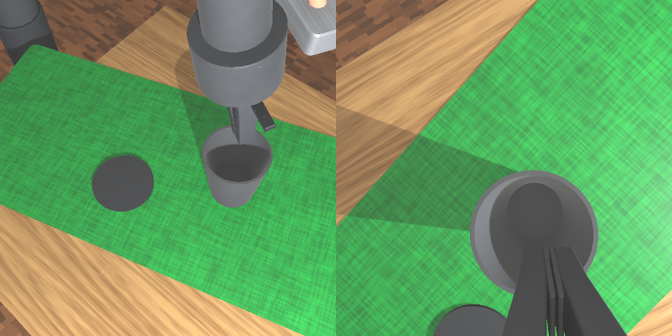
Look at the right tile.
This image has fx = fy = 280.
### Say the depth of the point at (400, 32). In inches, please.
11.0

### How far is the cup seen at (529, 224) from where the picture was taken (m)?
0.264

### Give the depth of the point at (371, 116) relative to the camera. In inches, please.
11.2

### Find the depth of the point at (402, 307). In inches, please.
11.3

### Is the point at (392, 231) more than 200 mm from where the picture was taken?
yes

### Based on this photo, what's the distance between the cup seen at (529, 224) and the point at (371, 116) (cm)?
18.9

